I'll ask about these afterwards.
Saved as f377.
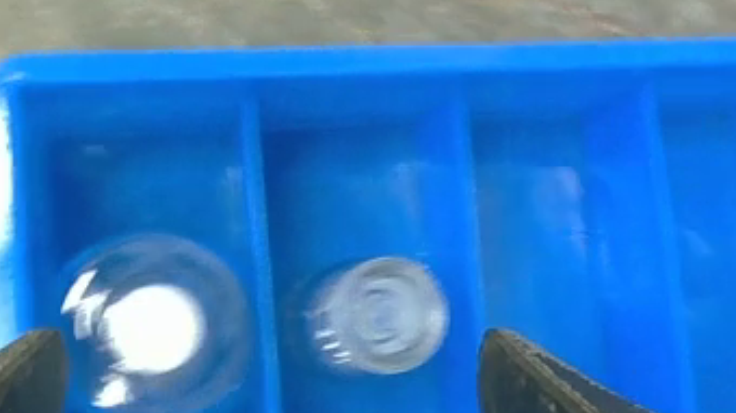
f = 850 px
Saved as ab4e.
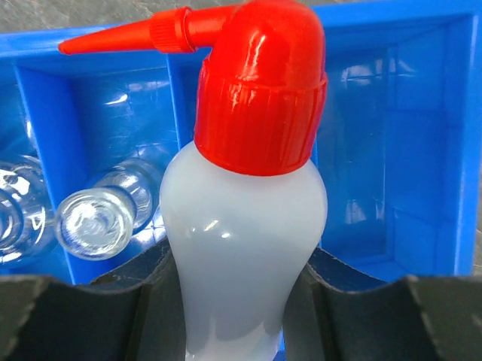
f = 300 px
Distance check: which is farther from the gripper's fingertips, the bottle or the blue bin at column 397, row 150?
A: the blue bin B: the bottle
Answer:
A
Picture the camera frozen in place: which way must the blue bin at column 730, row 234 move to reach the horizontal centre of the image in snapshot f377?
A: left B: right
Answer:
A
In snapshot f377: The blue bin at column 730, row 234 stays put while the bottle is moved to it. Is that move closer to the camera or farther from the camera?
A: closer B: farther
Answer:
B
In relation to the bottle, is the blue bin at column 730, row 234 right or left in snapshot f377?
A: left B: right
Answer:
B
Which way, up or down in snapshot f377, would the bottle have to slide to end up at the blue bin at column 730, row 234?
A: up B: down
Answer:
A
